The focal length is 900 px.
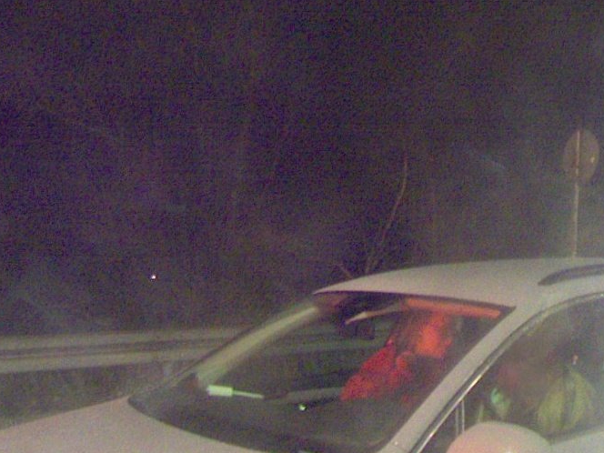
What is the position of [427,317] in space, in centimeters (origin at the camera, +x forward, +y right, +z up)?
(299, 43, -30)

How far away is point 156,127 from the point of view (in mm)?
18660

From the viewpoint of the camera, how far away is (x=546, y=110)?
22912mm

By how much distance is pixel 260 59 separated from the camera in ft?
56.9

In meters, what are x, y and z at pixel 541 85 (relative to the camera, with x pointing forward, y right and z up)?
(23.22, 6.34, 3.58)

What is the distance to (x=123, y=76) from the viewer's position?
17.4m

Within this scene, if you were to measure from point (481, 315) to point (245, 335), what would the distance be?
108cm

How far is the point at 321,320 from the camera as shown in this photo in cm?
342

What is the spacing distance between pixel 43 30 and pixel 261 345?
38.9 feet

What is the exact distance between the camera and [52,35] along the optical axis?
50.3ft

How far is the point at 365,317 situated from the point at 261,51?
14385 millimetres

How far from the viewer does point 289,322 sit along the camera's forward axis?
3661mm

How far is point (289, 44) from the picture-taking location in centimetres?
1708

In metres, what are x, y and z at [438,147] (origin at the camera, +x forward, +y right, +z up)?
(16.36, 2.53, 1.38)

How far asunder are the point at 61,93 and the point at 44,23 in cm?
234

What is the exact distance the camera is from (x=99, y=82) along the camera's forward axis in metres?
15.0
